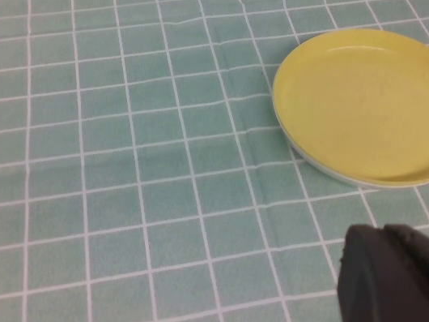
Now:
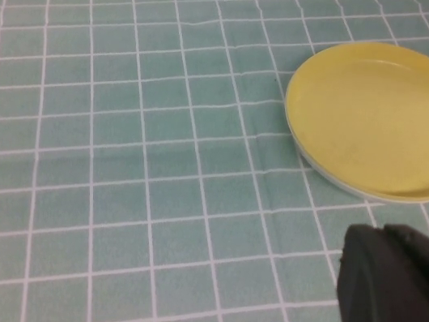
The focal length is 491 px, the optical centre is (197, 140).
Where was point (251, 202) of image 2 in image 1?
[244, 198]
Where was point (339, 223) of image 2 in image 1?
[334, 212]
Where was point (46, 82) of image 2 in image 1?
[32, 92]
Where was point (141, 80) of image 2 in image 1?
[127, 84]
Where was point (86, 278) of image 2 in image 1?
[84, 286]
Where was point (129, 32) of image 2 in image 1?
[112, 36]
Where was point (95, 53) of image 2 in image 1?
[79, 59]
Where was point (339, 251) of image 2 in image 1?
[336, 242]
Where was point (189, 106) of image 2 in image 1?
[177, 106]
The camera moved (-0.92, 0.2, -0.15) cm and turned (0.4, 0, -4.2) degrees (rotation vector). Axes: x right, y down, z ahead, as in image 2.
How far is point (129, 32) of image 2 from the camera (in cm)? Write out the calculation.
Same point in image 1: (112, 36)
Lens distortion: small
Without the rotation = (112, 36) rotated by (-0.4, 0, 4.2) degrees = (120, 34)
Shift in x = 120 - 129 = -9 px, too small to triangulate
Depth by eye ~ 56.2 cm
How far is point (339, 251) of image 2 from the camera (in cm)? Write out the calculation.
Same point in image 1: (336, 242)
Lens distortion: small
Without the rotation = (336, 242) rotated by (-0.4, 0, 4.2) degrees = (328, 256)
Shift in x = 328 - 339 = -11 px
Pixels from centre = 328 - 197 = 131 px
Depth = (focal length * move right - pixels from centre * move ahead) / shift = (491 * (-0.92) - 131 * (-0.15)) / (-11) = (-451.72 - (-19.65)) / (-11) = -432.07 / (-11) = 39.3 cm
